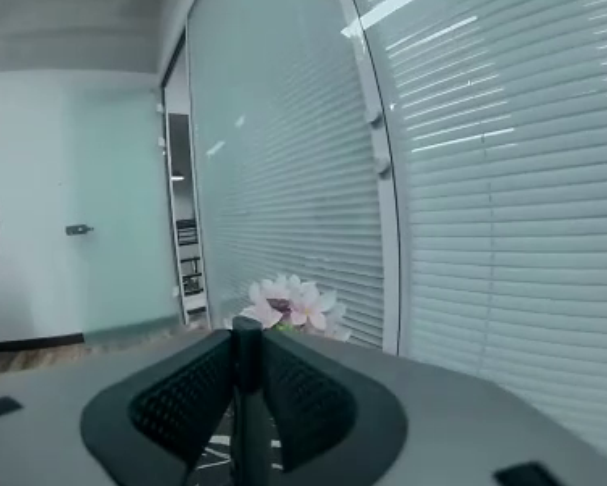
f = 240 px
[request] Determine whether the spot at (x=288, y=223) is positioned at a distance of less than 200 cm from the camera.
A: No
B: Yes
[reply] B: Yes
[request] Would you say the spot at (x=330, y=47) or the spot at (x=110, y=302) is farther from the camera?
A: the spot at (x=330, y=47)
B: the spot at (x=110, y=302)
[reply] B: the spot at (x=110, y=302)
[request] Any idea how far the spot at (x=150, y=331) is from the spot at (x=209, y=346)?
A: 1026 cm
B: 234 cm
C: 490 cm
[reply] B: 234 cm
